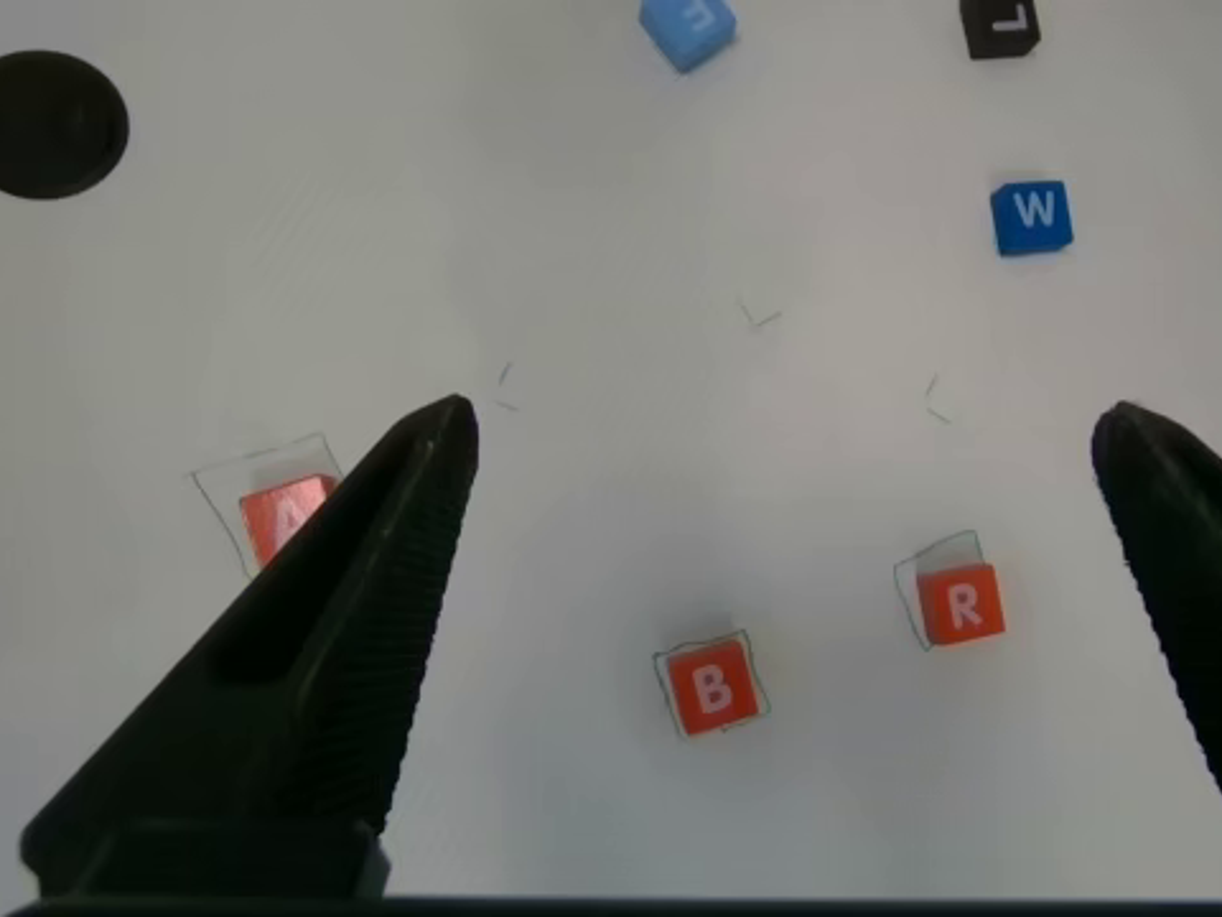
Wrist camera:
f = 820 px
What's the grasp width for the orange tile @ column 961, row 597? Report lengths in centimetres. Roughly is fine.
3cm
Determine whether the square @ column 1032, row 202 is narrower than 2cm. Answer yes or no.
no
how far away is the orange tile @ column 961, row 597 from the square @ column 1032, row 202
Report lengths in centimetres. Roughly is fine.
18cm
